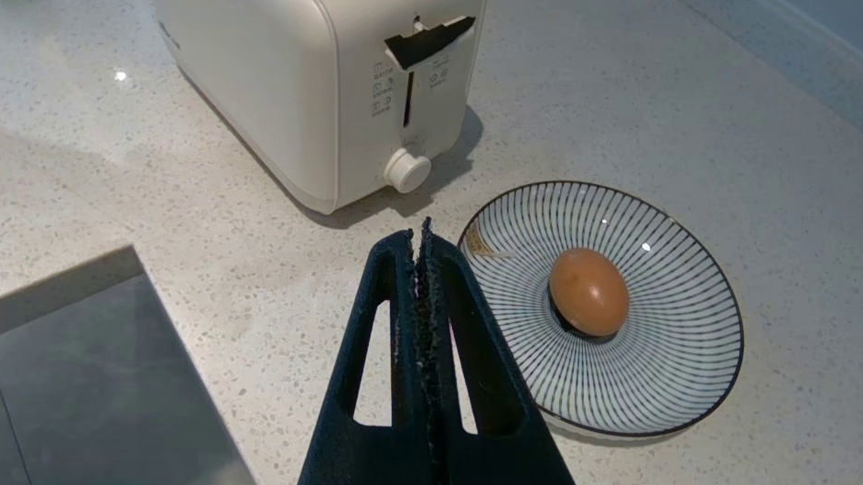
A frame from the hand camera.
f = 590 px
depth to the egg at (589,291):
14.1 inches
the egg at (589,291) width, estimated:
1.7 inches
